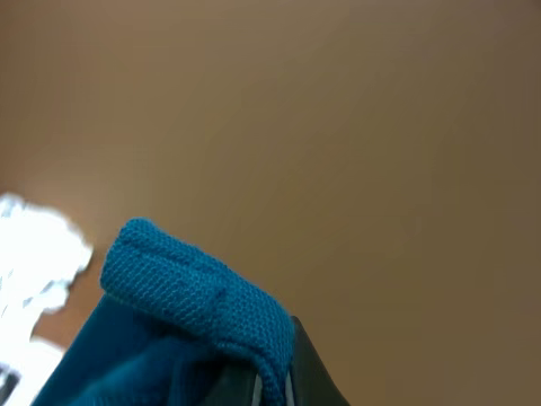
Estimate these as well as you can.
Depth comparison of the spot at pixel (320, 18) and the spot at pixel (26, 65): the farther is the spot at pixel (26, 65).
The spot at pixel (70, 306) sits 61.7cm from the camera.
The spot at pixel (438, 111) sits 52.2cm from the camera.
